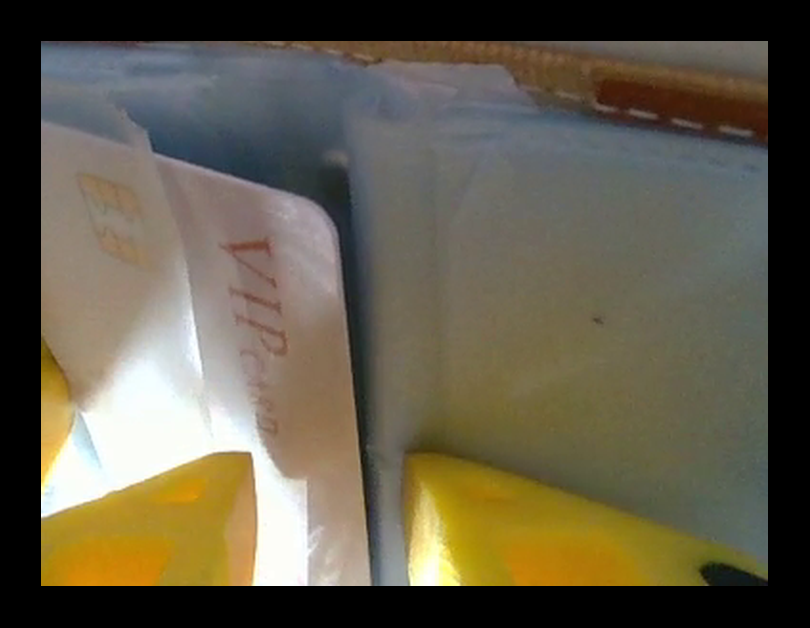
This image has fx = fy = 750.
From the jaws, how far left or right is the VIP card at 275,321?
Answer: left 0.6 cm
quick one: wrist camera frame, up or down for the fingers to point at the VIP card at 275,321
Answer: up
